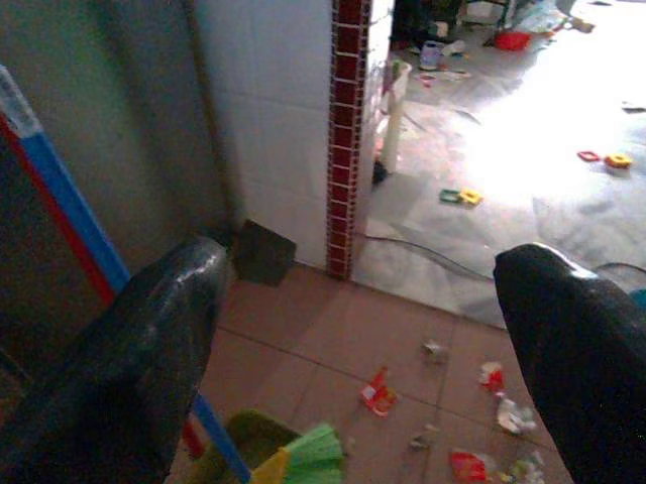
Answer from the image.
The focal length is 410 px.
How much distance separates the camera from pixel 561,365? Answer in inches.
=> That's 2.9 inches.
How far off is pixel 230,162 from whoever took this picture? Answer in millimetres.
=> Roughly 1059 millimetres from the viewpoint.
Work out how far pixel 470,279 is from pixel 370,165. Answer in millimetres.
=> It comes to 447 millimetres.
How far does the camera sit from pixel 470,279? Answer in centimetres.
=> Depth: 116.8 centimetres.
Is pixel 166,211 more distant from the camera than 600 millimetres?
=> yes
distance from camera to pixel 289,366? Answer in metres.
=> Its depth is about 0.967 metres.
